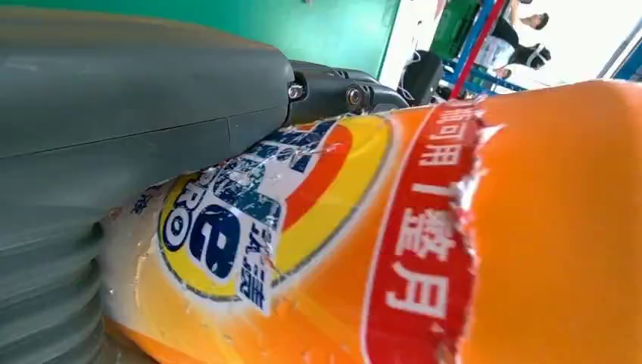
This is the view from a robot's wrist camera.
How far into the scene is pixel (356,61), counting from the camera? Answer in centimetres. Roughly 65.8 cm from the viewpoint.
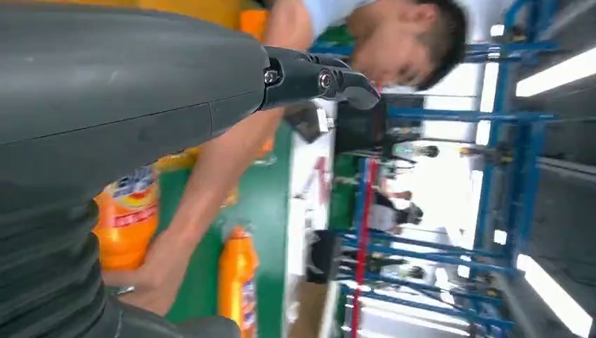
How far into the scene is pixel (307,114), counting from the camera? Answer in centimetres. Roughly 71.6 cm from the viewpoint.
